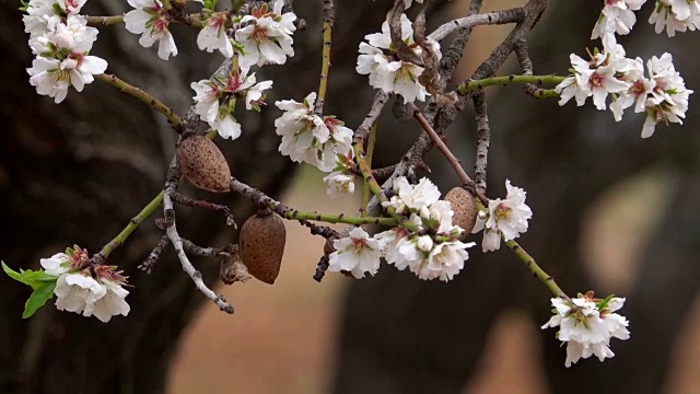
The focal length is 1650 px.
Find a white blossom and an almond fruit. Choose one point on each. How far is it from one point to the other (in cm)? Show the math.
White blossom: pixel (587, 325), depth ≈ 77.5 cm
Almond fruit: pixel (263, 245), depth ≈ 81.1 cm
Offset across the image ≈ 15.9 cm
Depth offset = 81.1 − 77.5 = 3.6 cm
Total distance = √(offset across the image² + depth offset²) = √(15.9² + 3.6²) = 16.3 cm
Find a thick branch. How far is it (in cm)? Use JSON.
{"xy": [478, 21], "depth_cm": 83.1}
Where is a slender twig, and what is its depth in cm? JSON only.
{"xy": [486, 203], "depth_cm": 79.4}
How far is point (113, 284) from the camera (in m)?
0.768
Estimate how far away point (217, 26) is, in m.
0.755
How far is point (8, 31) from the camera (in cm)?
110.3
